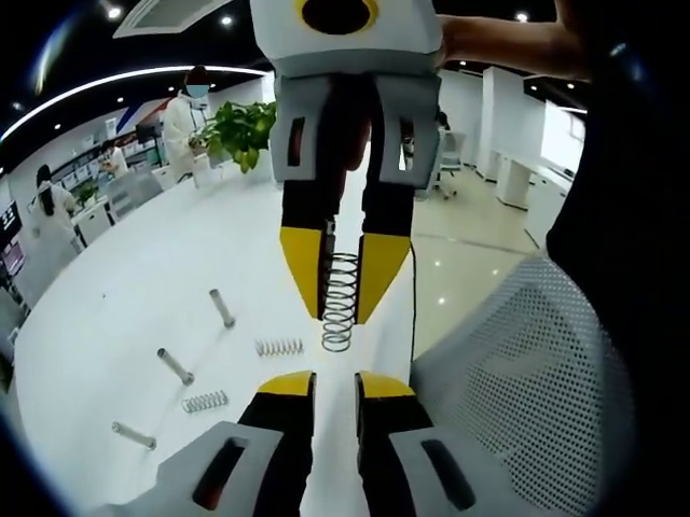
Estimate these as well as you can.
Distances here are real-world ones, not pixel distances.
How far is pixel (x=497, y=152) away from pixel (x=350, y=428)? roughly 190.4 inches
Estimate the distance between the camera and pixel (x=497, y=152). roughly 123.7 inches
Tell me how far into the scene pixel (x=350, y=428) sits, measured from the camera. roughly 6.7 inches
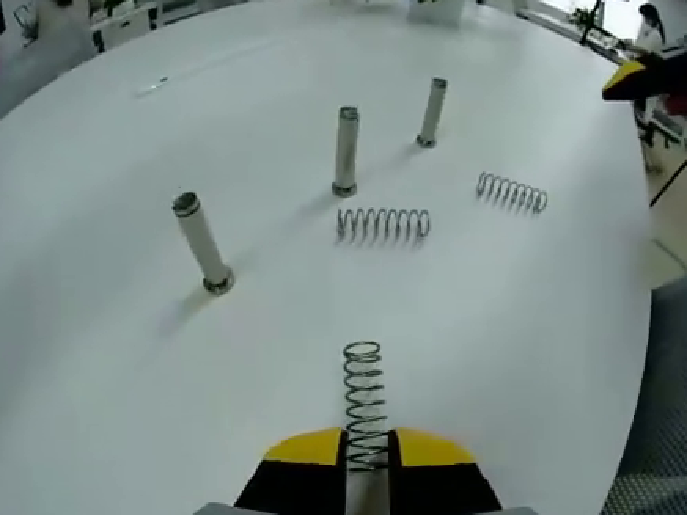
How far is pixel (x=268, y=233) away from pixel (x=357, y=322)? roughly 3.0 inches
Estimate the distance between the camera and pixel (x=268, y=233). roughly 7.5 inches
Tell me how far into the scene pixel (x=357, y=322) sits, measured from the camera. roughly 6.2 inches
